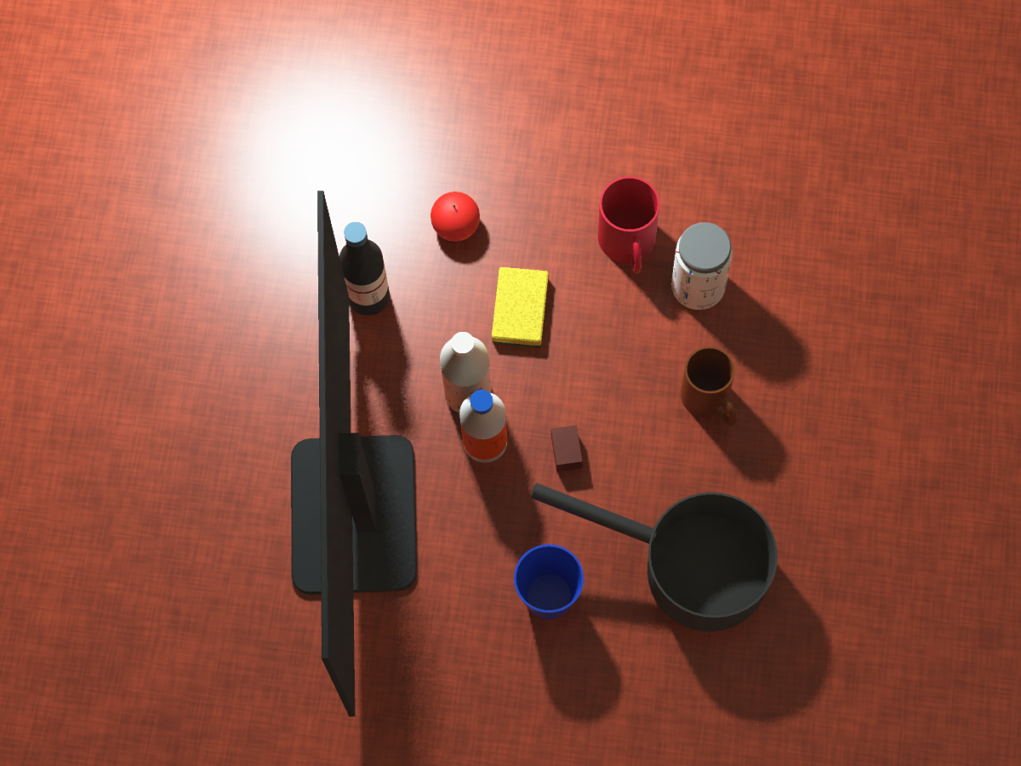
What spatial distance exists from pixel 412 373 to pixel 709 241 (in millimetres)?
456

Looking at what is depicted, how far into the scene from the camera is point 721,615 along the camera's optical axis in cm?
283.5

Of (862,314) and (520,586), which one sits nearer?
(520,586)

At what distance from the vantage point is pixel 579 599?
2.943 meters

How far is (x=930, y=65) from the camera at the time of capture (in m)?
3.196

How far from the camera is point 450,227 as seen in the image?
10.057 feet

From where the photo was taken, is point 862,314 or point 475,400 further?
point 862,314

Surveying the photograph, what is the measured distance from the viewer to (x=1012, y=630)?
2.919m

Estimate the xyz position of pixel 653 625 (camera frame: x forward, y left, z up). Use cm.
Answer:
(292.9, -19.3, -32.6)

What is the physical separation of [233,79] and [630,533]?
0.921 metres

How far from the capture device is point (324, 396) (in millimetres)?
2584

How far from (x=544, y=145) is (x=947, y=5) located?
0.639 meters

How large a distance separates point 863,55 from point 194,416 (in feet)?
3.635

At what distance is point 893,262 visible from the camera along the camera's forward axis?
309.5 cm

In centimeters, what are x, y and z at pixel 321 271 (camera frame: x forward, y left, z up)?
(263.7, 22.9, 13.5)

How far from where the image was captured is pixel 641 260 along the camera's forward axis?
301.4 centimetres
